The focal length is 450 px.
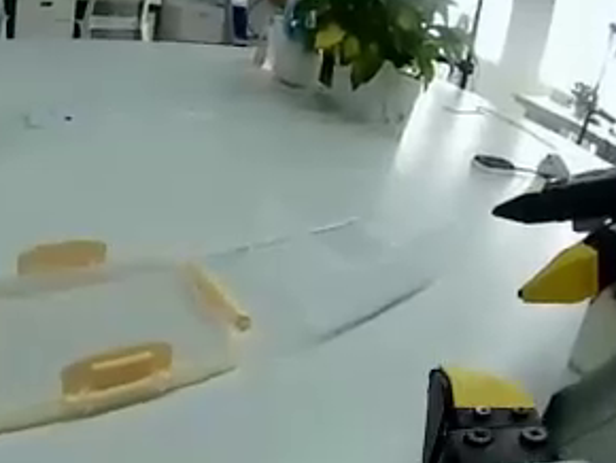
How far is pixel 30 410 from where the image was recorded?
0.184 metres

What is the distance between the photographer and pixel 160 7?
2.868 m

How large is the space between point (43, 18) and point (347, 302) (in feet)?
11.305

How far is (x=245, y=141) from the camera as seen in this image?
0.600 m

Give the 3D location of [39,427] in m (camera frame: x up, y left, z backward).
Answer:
(-0.105, 0.123, -0.180)

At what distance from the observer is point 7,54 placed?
72.3 centimetres

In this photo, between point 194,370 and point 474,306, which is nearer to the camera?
point 194,370

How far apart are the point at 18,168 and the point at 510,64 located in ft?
19.069

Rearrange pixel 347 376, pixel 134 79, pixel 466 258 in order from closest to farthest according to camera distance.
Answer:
pixel 347 376
pixel 466 258
pixel 134 79

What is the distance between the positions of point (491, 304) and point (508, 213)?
103 millimetres

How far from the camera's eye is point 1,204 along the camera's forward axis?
0.315 metres

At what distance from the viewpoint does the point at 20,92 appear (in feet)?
1.800

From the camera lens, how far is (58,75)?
668mm

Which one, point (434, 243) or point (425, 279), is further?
point (434, 243)

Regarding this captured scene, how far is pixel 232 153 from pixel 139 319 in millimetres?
318

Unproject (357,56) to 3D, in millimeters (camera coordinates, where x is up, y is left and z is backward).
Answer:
(316, -105, -792)

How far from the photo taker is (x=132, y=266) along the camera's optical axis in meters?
0.309

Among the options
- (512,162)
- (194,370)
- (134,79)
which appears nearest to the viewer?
(194,370)

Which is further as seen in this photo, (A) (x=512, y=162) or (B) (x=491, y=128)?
(B) (x=491, y=128)

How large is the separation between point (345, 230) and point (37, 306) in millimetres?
298

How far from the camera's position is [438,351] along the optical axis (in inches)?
12.97

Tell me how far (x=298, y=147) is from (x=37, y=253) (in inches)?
17.43

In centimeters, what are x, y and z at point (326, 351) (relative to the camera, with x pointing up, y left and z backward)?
(-8.1, -1.5, -30.0)
